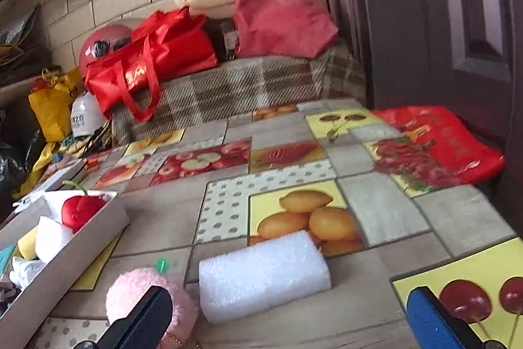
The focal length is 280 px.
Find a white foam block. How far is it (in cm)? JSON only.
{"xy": [247, 281], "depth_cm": 18.2}
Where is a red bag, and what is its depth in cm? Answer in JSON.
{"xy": [281, 18], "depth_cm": 58.1}
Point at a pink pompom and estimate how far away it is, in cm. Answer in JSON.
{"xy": [131, 285], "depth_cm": 16.1}
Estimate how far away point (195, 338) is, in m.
0.169
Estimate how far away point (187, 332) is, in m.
0.152
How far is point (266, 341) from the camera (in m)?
0.163
